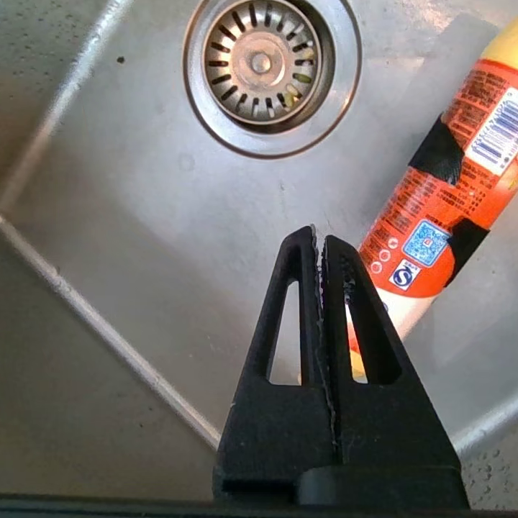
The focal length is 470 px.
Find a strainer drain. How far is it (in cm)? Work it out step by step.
Location: (262, 52)
Opposite edges: (205, 65), (321, 59)
Size in the image = sqrt((321 - 205)**2 + (65 - 59)**2) = 116 px
Actual size ~ 7.5 cm
Depth = focal length * actual size / size in the image = 470 * 7.5 / 116 = 30.4 cm
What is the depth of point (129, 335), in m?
0.361
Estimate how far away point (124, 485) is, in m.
0.293
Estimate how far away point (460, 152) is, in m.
0.225
